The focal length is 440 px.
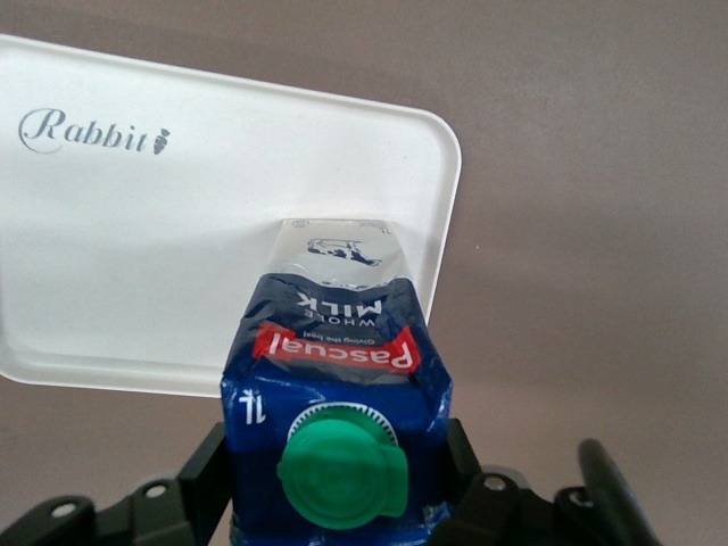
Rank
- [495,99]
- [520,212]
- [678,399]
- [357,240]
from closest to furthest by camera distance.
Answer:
[357,240]
[495,99]
[520,212]
[678,399]

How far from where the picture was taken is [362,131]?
0.285 meters

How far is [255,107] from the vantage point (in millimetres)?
273

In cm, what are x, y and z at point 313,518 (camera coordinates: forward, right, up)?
(11.9, -1.5, -6.6)

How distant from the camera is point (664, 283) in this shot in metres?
0.348

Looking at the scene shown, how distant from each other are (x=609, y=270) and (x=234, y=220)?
0.922 ft

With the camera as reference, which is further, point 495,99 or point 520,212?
point 520,212

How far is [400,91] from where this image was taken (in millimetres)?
283

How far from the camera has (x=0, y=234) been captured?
0.906 ft

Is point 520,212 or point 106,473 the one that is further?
point 106,473

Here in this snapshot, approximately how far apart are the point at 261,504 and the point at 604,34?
0.335 metres

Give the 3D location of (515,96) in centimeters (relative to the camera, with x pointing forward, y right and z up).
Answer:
(29.3, 10.0, 12.0)

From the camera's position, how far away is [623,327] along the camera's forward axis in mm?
356

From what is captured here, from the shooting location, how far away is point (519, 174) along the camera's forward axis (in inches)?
12.15

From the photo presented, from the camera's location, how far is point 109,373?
31.2 cm

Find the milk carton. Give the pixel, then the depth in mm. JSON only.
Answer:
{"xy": [337, 386], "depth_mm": 123}

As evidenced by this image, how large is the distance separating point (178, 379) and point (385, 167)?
211 mm

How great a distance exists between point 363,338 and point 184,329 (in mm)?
204
